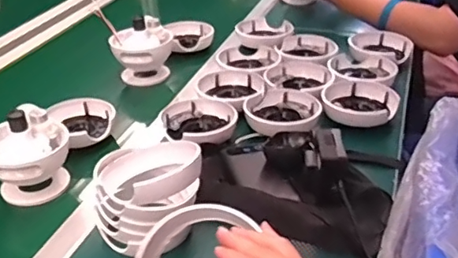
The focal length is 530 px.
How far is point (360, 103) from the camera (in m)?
0.82
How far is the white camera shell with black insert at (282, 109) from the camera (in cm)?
82.9
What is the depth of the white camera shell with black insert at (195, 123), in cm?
80.9
